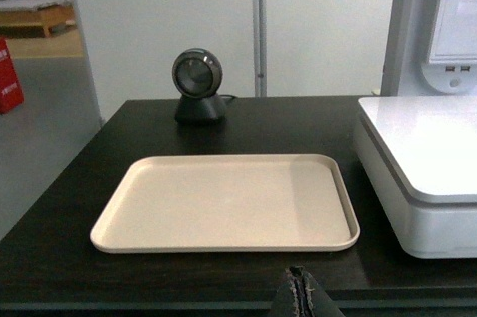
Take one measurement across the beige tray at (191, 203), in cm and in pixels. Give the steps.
Real size ≈ 30.2 cm
Edges: (107, 204), (349, 202)
Size in the image = √((349 − 107)² + (204 − 202)²) = 242 px
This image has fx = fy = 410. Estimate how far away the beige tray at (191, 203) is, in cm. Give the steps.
Depth = focal length × real size / size in the image = 410 × 30.2 / 242 = 51.2 cm
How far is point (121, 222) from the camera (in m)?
0.49
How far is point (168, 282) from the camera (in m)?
0.40
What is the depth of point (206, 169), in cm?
60.2
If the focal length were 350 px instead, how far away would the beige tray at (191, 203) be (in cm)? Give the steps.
Depth = focal length × real size / size in the image = 350 × 30.2 / 242 = 43.7 cm
